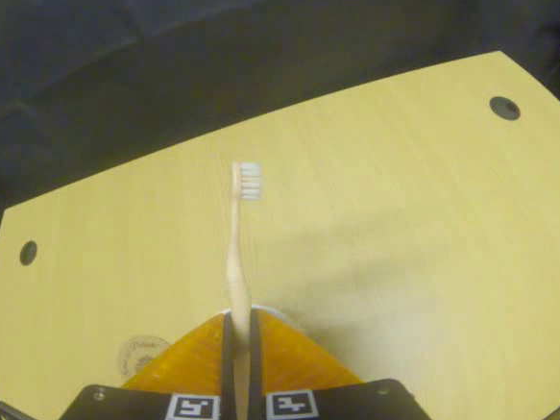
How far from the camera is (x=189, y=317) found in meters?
0.340

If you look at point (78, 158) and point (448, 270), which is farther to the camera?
point (78, 158)

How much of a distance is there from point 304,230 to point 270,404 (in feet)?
0.990

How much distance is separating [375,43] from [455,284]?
40.4 cm

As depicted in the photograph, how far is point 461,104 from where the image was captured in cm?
40.8

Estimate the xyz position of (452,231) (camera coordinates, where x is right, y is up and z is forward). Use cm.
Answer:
(20.8, -3.4, 33.0)

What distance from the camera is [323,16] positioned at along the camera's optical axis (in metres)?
0.353

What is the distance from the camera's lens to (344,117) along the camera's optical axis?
44.2 centimetres

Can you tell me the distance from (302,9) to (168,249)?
1.367 ft

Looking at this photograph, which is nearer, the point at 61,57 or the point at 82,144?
the point at 61,57

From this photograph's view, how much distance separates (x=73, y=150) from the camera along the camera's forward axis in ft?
1.590

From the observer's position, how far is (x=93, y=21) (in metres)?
0.287

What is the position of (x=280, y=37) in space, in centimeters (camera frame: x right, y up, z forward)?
(0.9, 27.5, 37.5)

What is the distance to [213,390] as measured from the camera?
82 mm

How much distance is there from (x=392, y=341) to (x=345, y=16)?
47.2 cm

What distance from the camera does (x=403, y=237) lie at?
0.341 meters

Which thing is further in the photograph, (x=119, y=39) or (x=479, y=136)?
(x=479, y=136)

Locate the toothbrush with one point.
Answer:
[240,300]
